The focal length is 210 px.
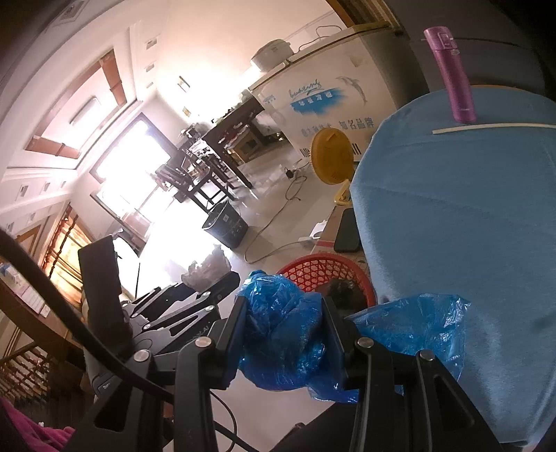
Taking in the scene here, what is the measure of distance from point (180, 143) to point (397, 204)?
5277mm

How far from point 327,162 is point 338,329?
1.114 m

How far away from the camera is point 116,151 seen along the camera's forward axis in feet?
11.567

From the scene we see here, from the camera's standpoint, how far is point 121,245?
3361mm

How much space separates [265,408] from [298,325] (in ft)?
3.248

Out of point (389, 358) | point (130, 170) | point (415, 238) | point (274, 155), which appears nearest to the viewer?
point (389, 358)

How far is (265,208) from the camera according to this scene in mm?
1840

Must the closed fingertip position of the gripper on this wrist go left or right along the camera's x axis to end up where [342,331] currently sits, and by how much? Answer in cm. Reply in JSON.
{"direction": "right", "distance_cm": 2.6}

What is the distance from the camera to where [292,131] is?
1.520 m

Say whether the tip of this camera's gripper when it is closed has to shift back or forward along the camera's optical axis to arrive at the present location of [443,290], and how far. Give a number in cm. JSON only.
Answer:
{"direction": "forward", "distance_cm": 4.5}

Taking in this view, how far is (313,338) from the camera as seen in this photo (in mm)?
98

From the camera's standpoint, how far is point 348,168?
1.138 meters

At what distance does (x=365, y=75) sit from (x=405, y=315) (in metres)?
1.106

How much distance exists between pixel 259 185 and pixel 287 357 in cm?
227.1

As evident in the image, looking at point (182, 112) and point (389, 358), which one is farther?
point (182, 112)

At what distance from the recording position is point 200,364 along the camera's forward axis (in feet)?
0.203

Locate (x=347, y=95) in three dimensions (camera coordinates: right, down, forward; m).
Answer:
(0.363, -0.799, 0.914)

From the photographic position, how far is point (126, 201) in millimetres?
3913

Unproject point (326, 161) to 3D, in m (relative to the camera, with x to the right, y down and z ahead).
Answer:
(0.246, -0.438, 1.064)

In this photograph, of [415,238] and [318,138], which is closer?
[415,238]

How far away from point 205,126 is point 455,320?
15.417 feet

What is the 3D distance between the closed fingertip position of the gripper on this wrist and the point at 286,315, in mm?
22

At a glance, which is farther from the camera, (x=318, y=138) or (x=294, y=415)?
(x=318, y=138)

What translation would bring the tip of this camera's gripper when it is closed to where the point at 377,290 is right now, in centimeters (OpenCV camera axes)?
(11.3, 1.9, 9.9)

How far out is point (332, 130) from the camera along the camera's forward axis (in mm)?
1032

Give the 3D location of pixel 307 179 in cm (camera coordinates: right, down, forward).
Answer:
(22.5, -53.1, 171.2)

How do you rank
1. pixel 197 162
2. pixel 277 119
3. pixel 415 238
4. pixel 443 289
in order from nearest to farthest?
pixel 443 289, pixel 415 238, pixel 277 119, pixel 197 162
